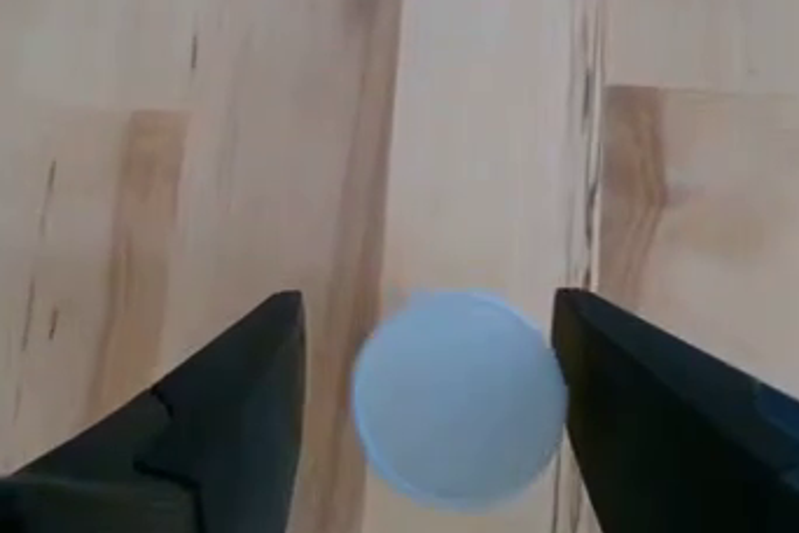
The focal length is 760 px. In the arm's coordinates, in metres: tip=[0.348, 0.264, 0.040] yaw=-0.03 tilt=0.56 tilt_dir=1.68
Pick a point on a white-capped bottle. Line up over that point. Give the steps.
White-capped bottle: at (459, 398)
Spot straight below the gripper: (445, 319)
Error right in the picture ≈ 0.002 m
Error up in the picture ≈ -0.010 m
Picture right, in the arm's axes = (cos(yaw), sin(yaw)) = (cos(-0.03), sin(-0.03)) = (1.000, -0.030)
Picture up, in the arm's axes = (-sin(yaw), cos(yaw)) = (0.030, 1.000)
Move = error right × picture right + error up × picture up = 0.002 × (1.000, -0.030) + (-0.010) × (0.030, 1.000) = (0.002, -0.010) m
Goal = tip + move = (0.348, 0.264) + (0.002, -0.010) = (0.350, 0.254) m
Distance to move = √(0.002² + (-0.010)²) = 0.010 m
Lined up to begin with (within 0.02 m)? 0.010 < 0.02, so yes
